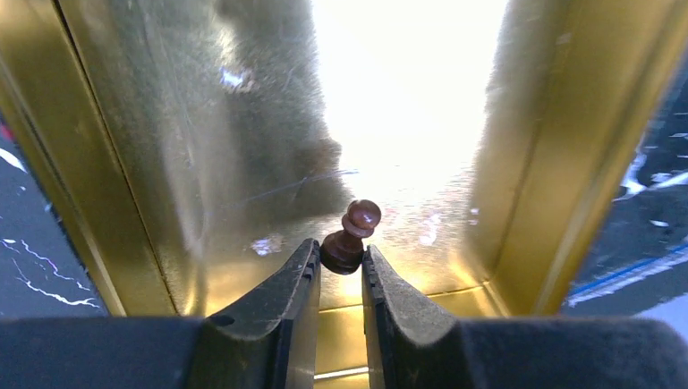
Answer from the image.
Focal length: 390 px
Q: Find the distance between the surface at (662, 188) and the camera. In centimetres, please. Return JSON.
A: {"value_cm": 20.6}
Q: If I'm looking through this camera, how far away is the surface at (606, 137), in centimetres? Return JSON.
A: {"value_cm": 12.7}
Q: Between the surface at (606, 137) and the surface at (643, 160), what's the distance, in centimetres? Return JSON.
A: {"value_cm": 9.2}
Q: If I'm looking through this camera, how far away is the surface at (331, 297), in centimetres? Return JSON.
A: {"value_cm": 20.2}
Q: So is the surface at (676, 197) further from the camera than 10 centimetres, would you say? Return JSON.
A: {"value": true}
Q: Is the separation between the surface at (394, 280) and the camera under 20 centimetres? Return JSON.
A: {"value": true}
